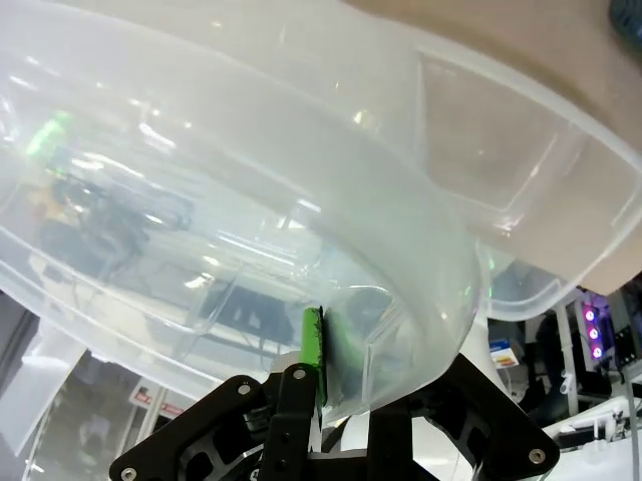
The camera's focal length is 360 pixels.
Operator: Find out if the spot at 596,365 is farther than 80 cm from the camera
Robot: yes
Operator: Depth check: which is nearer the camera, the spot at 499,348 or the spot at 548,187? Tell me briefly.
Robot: The spot at 548,187 sits closer.
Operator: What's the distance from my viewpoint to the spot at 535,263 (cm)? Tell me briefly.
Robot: The depth is 40.2 cm.
